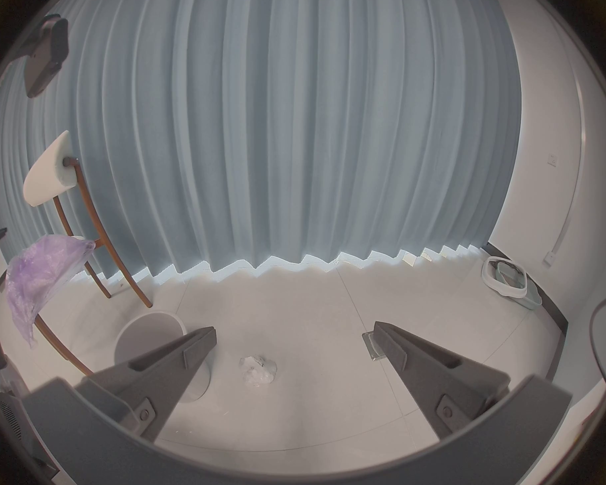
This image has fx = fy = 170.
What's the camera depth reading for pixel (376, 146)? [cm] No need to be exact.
66
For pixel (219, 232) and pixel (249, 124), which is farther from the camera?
pixel (219, 232)
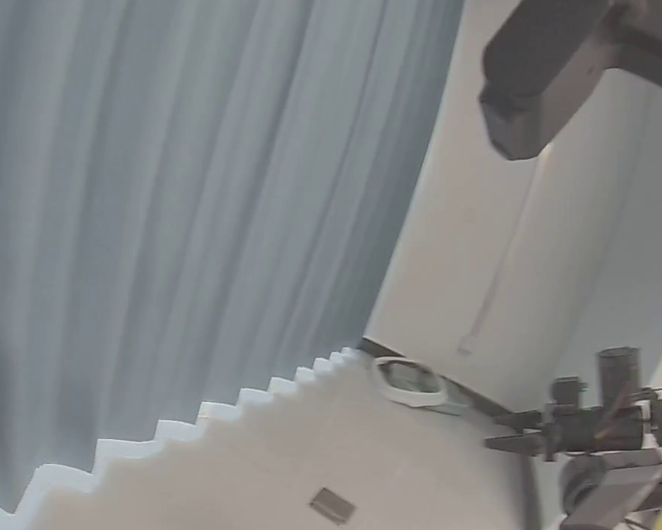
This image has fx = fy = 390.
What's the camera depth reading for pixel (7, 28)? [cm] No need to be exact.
38
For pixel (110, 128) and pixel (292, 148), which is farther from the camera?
pixel (292, 148)
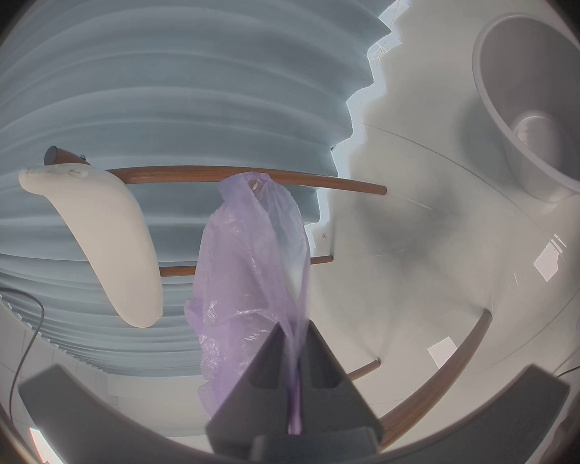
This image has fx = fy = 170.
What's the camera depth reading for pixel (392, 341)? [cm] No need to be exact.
42
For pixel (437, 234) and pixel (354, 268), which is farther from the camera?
pixel (354, 268)
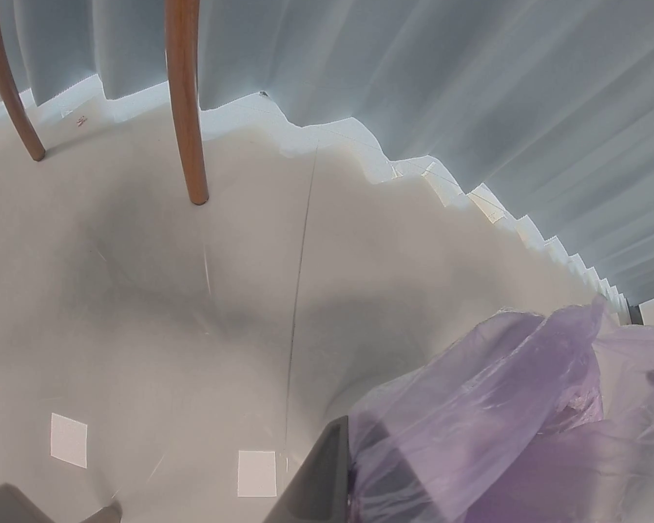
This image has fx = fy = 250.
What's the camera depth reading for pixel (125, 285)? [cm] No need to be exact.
28
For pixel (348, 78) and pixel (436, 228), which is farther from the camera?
pixel (436, 228)
